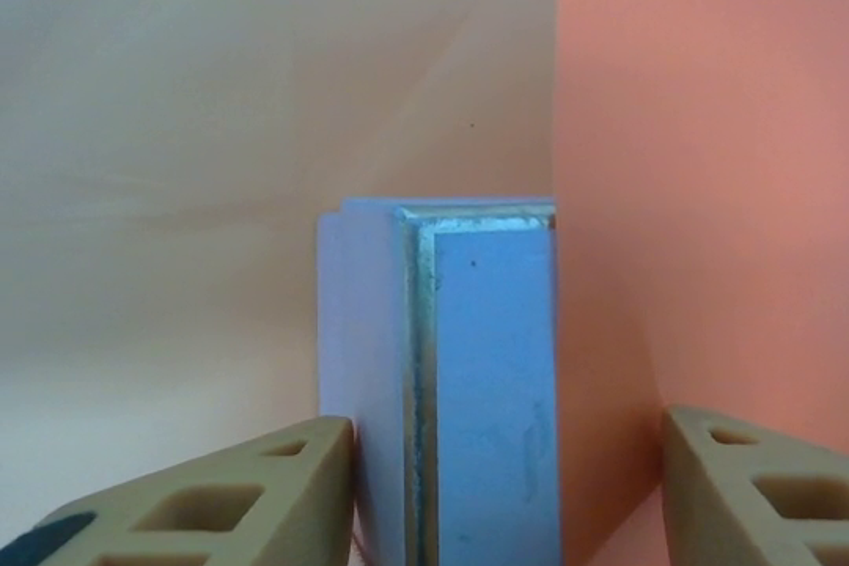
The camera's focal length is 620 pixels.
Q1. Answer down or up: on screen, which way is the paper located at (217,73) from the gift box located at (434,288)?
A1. up

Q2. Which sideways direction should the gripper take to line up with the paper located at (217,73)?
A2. left

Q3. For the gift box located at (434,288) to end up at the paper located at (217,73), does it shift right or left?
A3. left

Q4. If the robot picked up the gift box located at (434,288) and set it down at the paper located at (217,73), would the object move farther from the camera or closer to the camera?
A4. farther

